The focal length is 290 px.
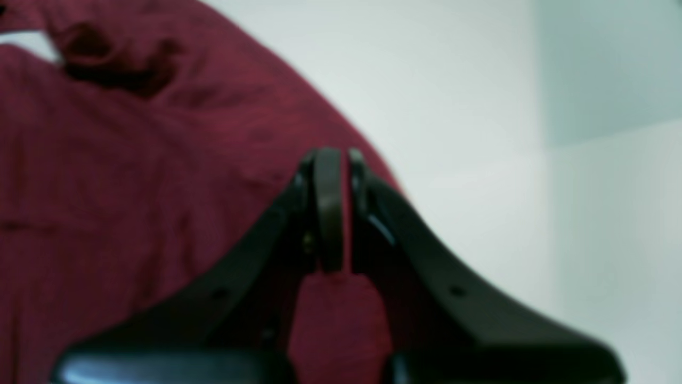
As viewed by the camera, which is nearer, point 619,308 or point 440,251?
point 440,251

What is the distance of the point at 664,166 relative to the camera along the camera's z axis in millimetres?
152

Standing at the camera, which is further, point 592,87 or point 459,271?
point 592,87

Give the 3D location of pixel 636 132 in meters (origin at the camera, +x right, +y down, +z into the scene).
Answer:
(0.163, -0.033, 0.158)

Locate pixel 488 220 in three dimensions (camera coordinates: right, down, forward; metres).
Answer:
(0.077, 0.015, 0.152)

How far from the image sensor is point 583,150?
0.521ft

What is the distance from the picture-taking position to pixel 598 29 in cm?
18.0

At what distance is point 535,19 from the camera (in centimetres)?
18.7

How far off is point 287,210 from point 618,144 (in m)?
0.185

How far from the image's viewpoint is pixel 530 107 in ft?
0.555

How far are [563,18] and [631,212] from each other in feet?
0.416

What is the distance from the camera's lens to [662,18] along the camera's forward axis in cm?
17.8

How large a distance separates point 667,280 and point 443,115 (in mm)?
135

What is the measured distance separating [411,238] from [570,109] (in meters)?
0.159

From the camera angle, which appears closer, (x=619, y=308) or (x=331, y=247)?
(x=331, y=247)

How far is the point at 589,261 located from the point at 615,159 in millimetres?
59

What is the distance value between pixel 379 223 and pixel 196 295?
0.049 m

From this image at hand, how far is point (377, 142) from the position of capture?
17.2 centimetres

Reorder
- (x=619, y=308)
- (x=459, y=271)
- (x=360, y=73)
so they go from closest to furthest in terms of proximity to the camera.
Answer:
1. (x=459, y=271)
2. (x=619, y=308)
3. (x=360, y=73)

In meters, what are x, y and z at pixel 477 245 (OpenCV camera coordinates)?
(0.069, 0.027, 0.149)

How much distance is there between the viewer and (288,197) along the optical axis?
9.3cm

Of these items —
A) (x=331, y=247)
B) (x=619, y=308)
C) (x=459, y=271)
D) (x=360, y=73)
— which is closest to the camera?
(x=459, y=271)

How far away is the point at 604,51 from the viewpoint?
175 millimetres
